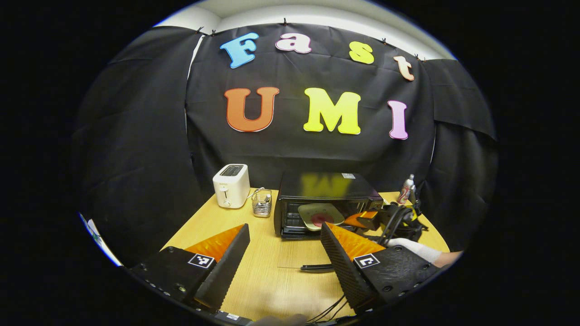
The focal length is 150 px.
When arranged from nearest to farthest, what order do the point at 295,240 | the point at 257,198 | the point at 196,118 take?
the point at 295,240 → the point at 257,198 → the point at 196,118

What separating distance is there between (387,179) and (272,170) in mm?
768

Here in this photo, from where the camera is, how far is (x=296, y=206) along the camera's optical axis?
532 mm

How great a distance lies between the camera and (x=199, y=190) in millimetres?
834

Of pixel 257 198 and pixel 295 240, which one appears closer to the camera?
pixel 295 240

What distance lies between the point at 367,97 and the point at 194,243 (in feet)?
3.749

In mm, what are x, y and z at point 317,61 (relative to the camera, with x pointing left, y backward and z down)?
(-165, -610, -696)

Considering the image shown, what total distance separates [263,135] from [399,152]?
2.857ft

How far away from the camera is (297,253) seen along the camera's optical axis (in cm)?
36.2

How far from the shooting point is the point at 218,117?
712 mm

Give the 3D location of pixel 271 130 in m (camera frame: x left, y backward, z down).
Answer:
(0.093, -0.754, -0.228)

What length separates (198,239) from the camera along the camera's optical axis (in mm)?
362

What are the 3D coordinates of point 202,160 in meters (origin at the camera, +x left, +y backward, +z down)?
(0.535, -0.782, -0.044)

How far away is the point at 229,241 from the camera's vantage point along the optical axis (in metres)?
0.102

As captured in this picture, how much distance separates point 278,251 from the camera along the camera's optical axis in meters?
0.370

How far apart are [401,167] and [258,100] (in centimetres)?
103.5

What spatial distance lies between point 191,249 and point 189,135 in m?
0.883

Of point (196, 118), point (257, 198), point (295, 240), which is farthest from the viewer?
point (196, 118)

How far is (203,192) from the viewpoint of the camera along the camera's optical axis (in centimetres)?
86.1

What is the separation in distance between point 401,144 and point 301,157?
0.686 m

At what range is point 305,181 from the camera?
46.9 cm

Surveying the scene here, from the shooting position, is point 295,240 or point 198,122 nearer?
point 295,240
